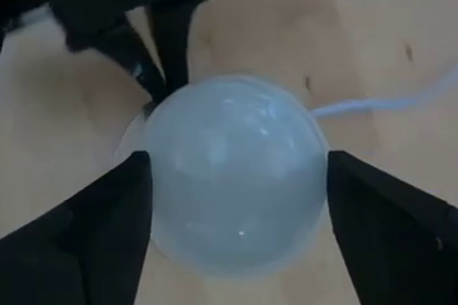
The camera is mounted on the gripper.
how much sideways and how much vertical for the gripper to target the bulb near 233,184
left by 0.1 centimetres, down by 0.5 centimetres
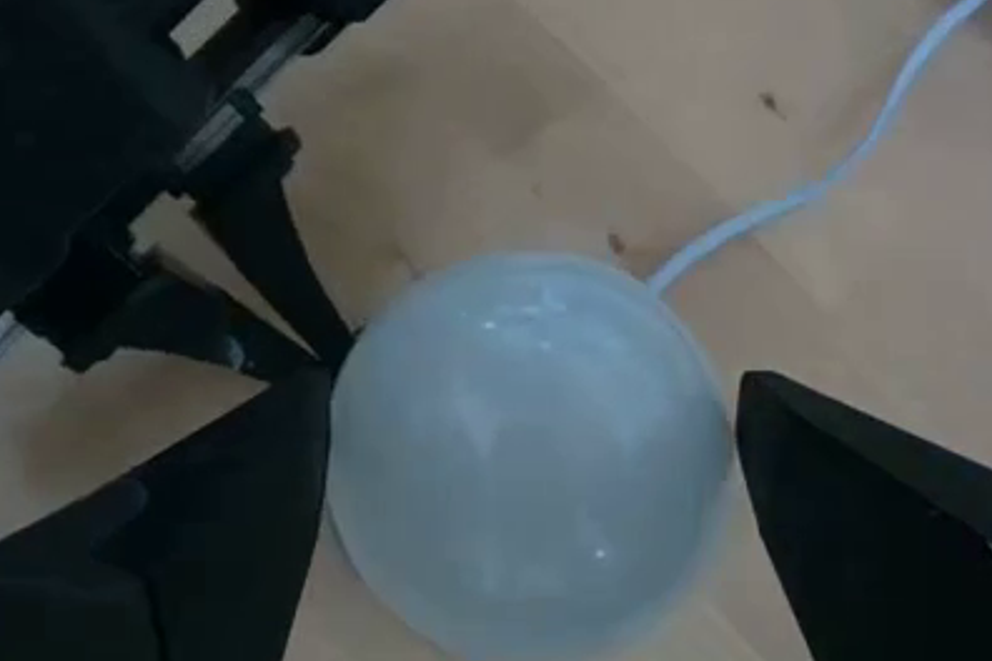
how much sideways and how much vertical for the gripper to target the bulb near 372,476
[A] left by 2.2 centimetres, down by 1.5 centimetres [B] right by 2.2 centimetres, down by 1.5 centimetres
A
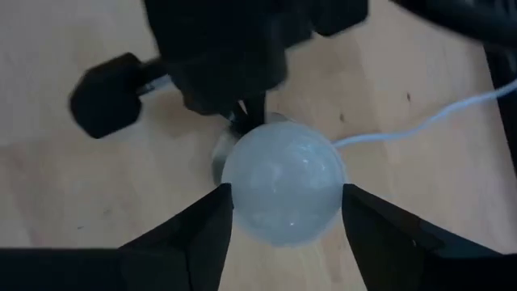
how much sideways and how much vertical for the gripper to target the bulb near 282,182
left by 0.1 centimetres, up by 0.4 centimetres
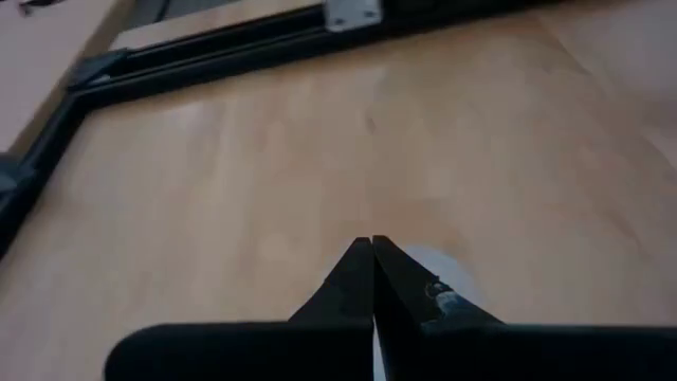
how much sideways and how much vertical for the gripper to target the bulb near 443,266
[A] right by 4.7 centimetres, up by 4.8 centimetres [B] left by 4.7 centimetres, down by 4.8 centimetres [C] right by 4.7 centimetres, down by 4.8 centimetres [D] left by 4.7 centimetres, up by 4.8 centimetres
C
